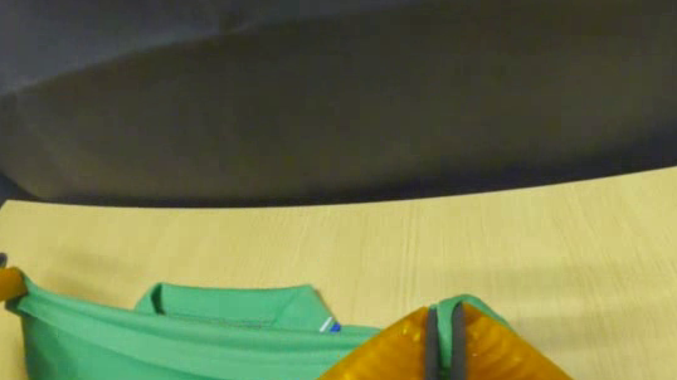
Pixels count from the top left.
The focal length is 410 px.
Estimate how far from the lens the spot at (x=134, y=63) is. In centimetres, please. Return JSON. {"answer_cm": 28.2}
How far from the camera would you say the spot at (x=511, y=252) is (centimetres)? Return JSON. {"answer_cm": 26.6}
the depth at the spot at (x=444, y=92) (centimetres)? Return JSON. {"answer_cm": 25.8}
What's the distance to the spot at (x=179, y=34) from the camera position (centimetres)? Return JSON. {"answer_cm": 25.6}
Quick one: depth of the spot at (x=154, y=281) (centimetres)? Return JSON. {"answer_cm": 33.7}
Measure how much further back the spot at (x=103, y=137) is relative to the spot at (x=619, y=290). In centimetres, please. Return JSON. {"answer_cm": 14.0}
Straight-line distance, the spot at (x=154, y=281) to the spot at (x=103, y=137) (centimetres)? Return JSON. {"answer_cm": 15.9}
